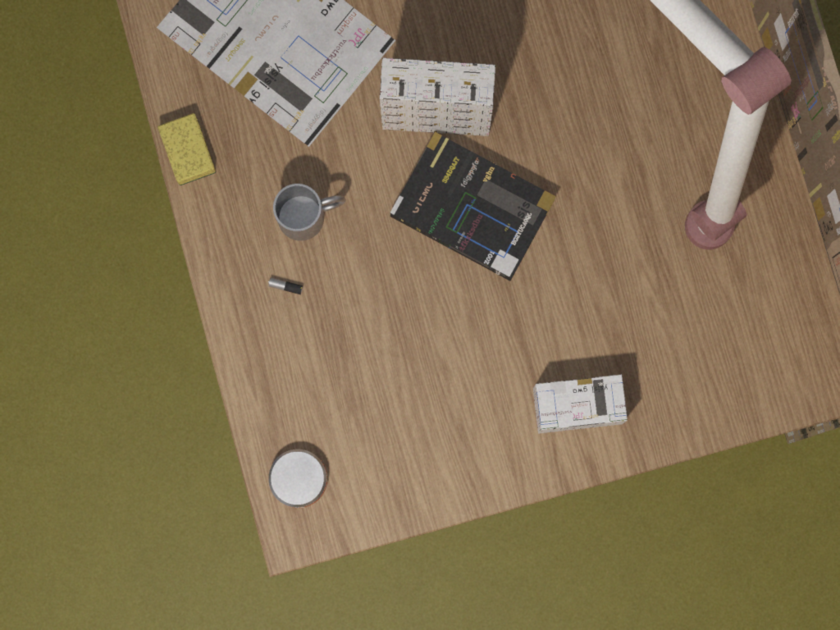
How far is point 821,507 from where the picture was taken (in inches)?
143.01

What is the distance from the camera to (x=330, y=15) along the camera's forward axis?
9.864 ft

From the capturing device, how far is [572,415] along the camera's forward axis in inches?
112.20

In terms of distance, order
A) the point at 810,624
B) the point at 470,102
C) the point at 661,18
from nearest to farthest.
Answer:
1. the point at 470,102
2. the point at 661,18
3. the point at 810,624

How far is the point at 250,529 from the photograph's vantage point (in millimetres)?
3630

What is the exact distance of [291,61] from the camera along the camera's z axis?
9.835ft

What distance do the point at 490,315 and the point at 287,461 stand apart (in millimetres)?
372

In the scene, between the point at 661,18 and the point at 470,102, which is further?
the point at 661,18

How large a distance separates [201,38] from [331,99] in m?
0.220

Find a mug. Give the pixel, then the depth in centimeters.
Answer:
(302, 211), 296.5 centimeters

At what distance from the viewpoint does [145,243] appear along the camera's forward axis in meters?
3.697

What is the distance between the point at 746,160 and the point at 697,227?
396mm

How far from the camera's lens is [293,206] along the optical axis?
116.78 inches

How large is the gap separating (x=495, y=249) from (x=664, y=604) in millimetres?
984

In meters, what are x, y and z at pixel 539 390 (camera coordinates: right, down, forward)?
(0.172, 0.110, 2.854)

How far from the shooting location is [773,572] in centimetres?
361.8

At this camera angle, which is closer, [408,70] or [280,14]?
[408,70]

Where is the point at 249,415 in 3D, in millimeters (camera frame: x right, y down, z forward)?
(-252, 149, 2931)
